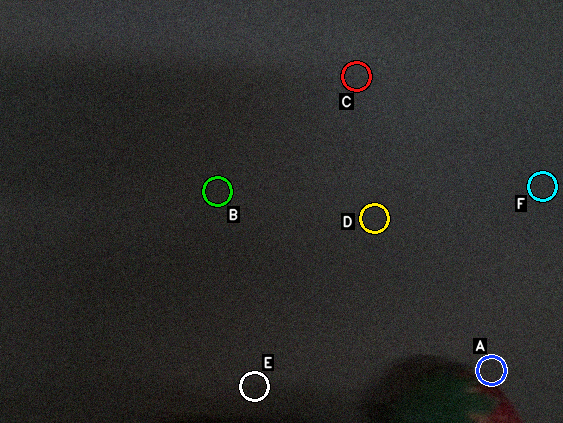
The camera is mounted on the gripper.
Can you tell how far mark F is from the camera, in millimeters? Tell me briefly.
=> Estimated at 150 mm.
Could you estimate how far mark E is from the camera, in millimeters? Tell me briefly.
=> About 153 mm from the camera.
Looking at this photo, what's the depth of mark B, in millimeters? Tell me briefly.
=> 144 mm or so.
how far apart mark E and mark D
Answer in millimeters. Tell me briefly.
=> Estimated: 57 mm.
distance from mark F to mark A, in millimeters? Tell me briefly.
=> I get 52 mm.
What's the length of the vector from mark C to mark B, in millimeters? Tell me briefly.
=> It comes to 44 mm.
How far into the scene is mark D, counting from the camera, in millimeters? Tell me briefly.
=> 148 mm.
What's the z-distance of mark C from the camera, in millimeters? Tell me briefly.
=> About 141 mm from the camera.
